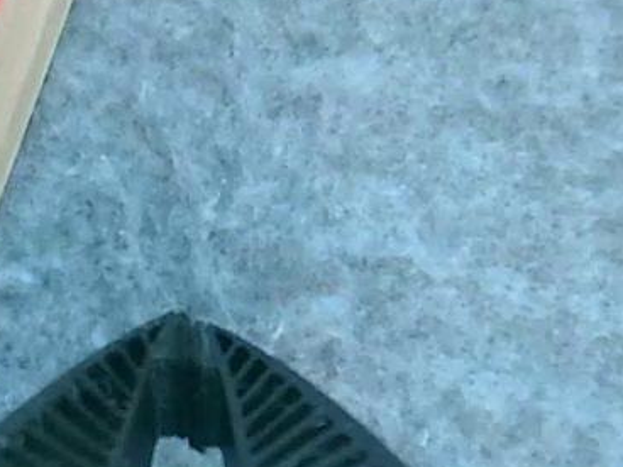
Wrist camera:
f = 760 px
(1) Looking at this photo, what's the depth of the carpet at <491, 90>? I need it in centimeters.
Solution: 14.4 cm or so.
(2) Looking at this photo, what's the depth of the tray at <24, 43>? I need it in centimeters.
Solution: 13.1 cm or so.
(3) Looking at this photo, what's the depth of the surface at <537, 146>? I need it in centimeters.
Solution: 14.4 cm or so.
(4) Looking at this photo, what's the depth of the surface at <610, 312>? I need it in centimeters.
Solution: 14.2 cm or so.
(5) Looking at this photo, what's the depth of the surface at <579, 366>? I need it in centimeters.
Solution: 14.0 cm or so.
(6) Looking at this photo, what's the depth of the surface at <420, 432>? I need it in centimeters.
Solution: 13.6 cm or so.
